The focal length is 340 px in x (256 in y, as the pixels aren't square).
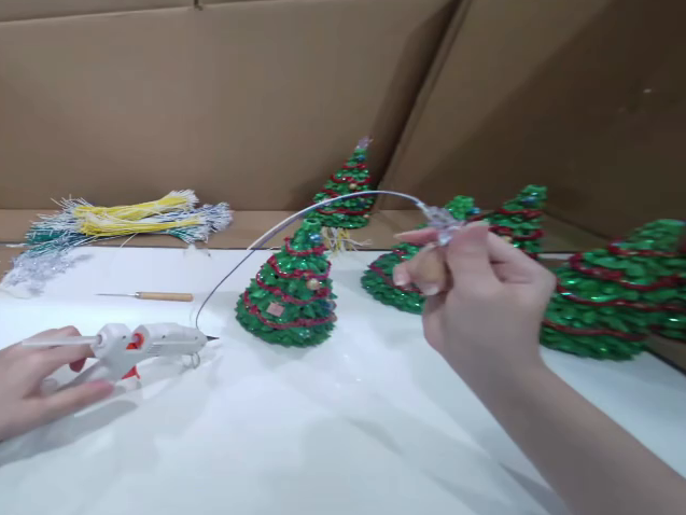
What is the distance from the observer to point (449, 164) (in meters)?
0.75

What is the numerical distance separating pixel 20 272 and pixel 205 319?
0.28 metres

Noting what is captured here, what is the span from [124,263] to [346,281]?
0.30m

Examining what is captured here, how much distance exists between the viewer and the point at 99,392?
0.724 ft

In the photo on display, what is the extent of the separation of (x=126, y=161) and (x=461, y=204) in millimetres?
466

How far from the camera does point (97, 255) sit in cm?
43.6

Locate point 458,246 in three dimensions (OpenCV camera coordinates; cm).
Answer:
(6.4, -1.1, 29.2)

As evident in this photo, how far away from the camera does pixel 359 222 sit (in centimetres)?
69.6

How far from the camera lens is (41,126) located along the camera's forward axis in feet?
1.33

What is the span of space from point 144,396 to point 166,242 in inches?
12.34

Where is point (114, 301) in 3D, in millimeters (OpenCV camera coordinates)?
(-250, 85, 370)

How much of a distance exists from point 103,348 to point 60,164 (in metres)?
0.49

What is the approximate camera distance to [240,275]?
47.8 cm

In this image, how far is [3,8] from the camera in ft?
1.16

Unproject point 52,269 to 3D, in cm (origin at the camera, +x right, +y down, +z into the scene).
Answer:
(-37.1, 3.9, 37.7)

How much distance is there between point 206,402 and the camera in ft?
1.00

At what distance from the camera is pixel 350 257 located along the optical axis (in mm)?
593
